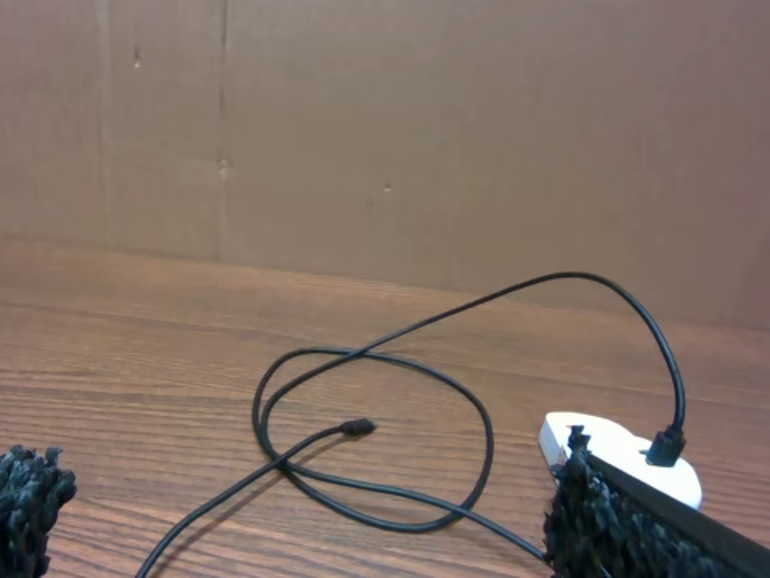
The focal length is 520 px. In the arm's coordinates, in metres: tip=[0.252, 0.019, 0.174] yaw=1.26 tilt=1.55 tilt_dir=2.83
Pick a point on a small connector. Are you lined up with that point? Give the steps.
Small connector: pixel (669, 442)
Spot straight below the gripper: below the image
Gap right in the image ≈ 0.207 m
Gap up in the image ≈ 0.150 m
Image right, in the arm's axes = (cos(yaw), sin(yaw)) = (cos(1.26), sin(1.26)) = (0.306, 0.952)
Image up, in the arm's axes = (-sin(yaw), cos(yaw)) = (-0.952, 0.306)
Move = gap right · image right + gap up · image up = 0.207 · (0.306, 0.952) + 0.150 · (-0.952, 0.306) = (-0.079, 0.243) m
Target = tip + move = (0.252, 0.019) + (-0.079, 0.243) = (0.173, 0.262) m
Distance to move = √((-0.079)² + 0.243²) = 0.256 m
Lined up (within 0.02 m)? 0.256 ≥ 0.02, so no
